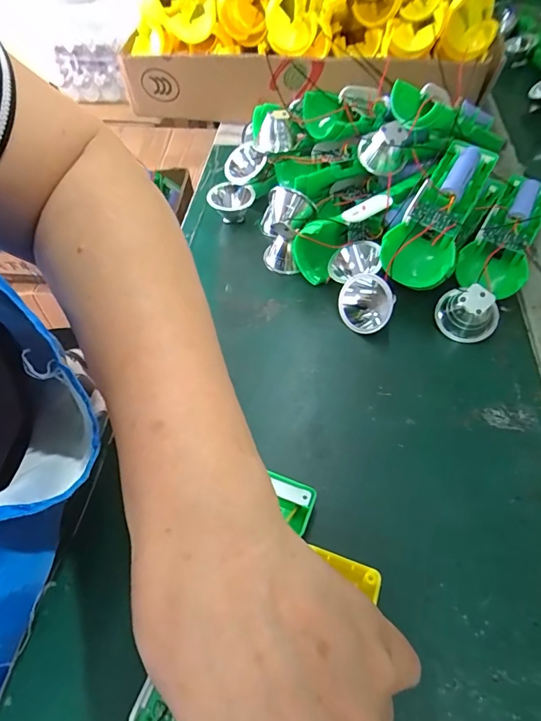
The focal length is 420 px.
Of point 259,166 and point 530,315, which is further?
point 259,166

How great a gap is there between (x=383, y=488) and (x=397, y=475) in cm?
1.2

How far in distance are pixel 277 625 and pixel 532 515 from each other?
184 mm

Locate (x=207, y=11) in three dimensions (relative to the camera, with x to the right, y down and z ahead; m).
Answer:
(-0.069, -0.378, 0.458)

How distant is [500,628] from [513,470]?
0.09 metres

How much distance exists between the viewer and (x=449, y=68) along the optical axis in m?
0.41

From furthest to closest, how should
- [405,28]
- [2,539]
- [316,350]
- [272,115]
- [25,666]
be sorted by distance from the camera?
[405,28], [272,115], [316,350], [25,666], [2,539]

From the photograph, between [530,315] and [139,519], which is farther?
[530,315]

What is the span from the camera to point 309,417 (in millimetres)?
288

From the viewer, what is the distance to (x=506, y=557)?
0.23 m

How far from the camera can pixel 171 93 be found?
0.51 metres

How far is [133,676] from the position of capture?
8.30 inches

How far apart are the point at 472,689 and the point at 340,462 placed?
0.410 ft

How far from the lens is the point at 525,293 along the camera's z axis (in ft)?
1.08

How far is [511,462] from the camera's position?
260mm

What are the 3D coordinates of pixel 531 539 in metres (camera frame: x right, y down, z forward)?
(0.144, 0.099, 0.233)

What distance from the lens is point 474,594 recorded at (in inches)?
8.65

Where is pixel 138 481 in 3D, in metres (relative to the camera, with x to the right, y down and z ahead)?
(-0.045, 0.041, 0.144)

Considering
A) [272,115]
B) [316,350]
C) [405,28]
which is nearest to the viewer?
[316,350]

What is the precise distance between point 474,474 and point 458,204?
7.96 inches

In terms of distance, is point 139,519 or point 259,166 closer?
point 139,519

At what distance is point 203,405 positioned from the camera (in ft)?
0.53

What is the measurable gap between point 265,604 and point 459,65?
1.593 ft
